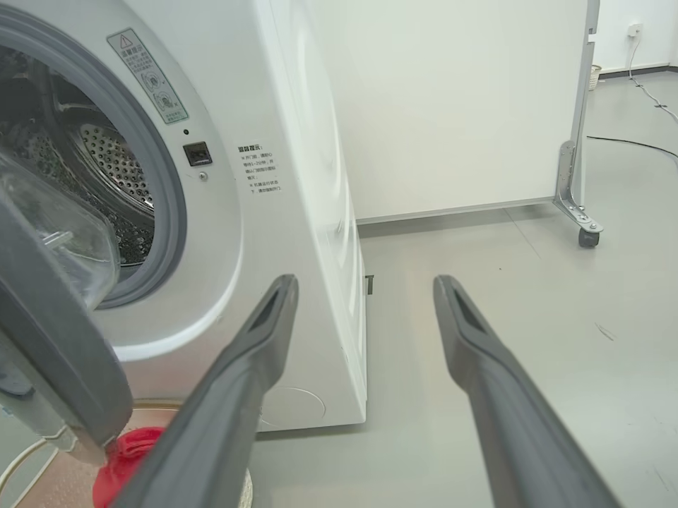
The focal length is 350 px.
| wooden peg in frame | False. |
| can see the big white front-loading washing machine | True. |
